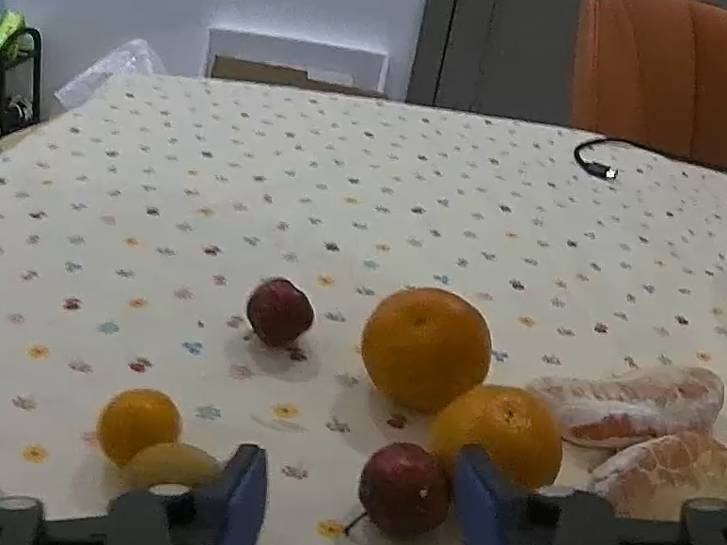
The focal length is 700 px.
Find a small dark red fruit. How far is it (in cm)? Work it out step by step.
Position in the image: (280, 313)
Opposite edges: (257, 288), (299, 335)
Span in the image = √((299 − 257)² + (335 − 288)²) = 63 px
True span ≈ 2.3 cm
Depth = focal length × true span ÷ span in the image = 700 × 2.3 ÷ 63 = 25.6 cm
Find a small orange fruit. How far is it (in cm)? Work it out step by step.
Position in the image: (500, 420)
Opposite edges: (433, 424), (562, 445)
Span in the image = √((562 − 433)² + (445 − 424)²) = 131 px
True span ≈ 3.8 cm
Depth = focal length × true span ÷ span in the image = 700 × 3.8 ÷ 131 = 20.3 cm
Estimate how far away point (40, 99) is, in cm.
172.9
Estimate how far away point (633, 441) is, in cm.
22.7
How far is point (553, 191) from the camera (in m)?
0.442
